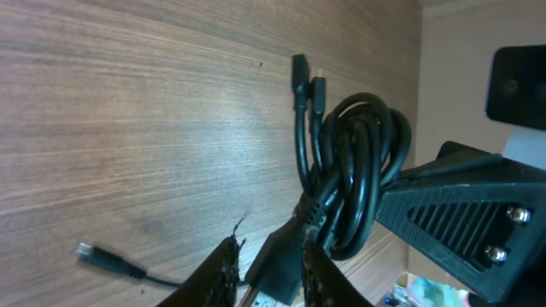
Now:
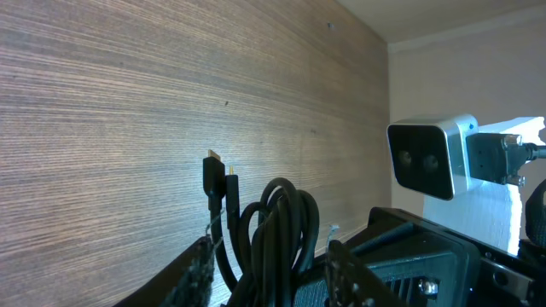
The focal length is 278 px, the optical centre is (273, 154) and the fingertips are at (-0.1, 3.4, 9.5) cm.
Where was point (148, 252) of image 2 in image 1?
[187, 209]
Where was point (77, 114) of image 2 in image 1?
[120, 69]
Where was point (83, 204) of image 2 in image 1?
[127, 158]
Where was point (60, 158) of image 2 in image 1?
[107, 112]
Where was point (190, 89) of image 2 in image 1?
[226, 47]
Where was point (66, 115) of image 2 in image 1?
[111, 69]
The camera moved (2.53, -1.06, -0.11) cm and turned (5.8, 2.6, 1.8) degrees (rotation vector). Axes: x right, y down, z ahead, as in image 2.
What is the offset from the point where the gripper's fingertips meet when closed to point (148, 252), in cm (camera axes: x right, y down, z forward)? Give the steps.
In image 1: (187, 209)
Lens distortion: small
With the camera's turn undone = (187, 209) rotated by (-5.8, -2.6, -1.8) degrees = (173, 243)
Parallax in x = 173 - 148 = 25 px
Pixels from centre = 173 - 273 = -100 px
Depth = (focal length * move right - pixels from centre * move ahead) / parallax = (278 * 2.53 - (-100) * (-0.11)) / 25 = (703.34 - 11) / 25 = 692.34 / 25 = 27.7 cm
Right of the camera ~ -12.6 cm
Down from the camera ~ 9.9 cm
Offset = (right, down, depth) - fingertips = (-12.6, 9.9, 27.7) - (-0.1, 3.4, 9.5) = (-12.5, 6.5, 18.2) cm
Is that point where the fingertips would close? no
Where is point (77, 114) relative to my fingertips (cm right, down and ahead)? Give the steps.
In image 1: (120, 69)
Lens distortion: small
With the camera's turn undone = (120, 69) rotated by (-5.8, -2.6, -1.8) degrees = (105, 102)
Parallax in x = 105 - 77 = 28 px
Pixels from centre = 105 - 273 = -168 px
Depth = (focal length * move right - pixels from centre * move ahead) / parallax = (278 * 2.53 - (-168) * (-0.11)) / 28 = (703.34 - 18.48) / 28 = 684.86 / 28 = 24.5 cm
Right of the camera ~ -17.6 cm
Down from the camera ~ -3.5 cm
Offset = (right, down, depth) - fingertips = (-17.6, -3.5, 24.5) - (-0.1, 3.4, 9.5) = (-17.5, -6.9, 15.0) cm
Is that point where the fingertips would close? no
